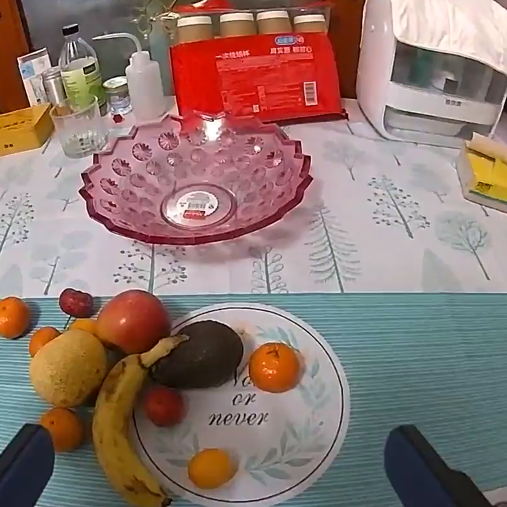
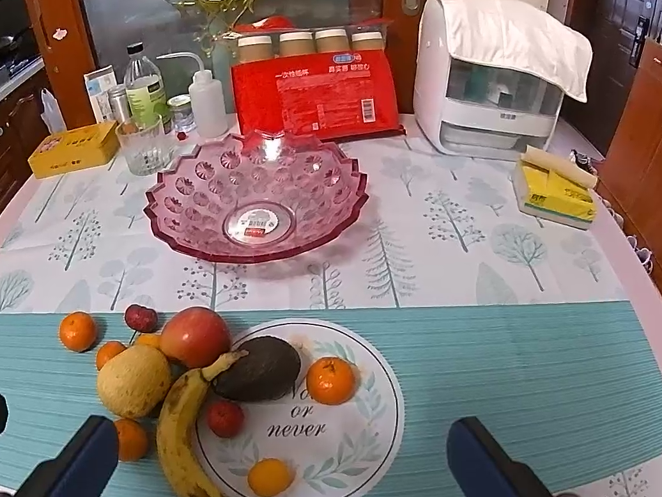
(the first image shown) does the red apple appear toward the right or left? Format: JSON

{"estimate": "left"}

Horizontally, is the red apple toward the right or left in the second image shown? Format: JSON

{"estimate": "left"}

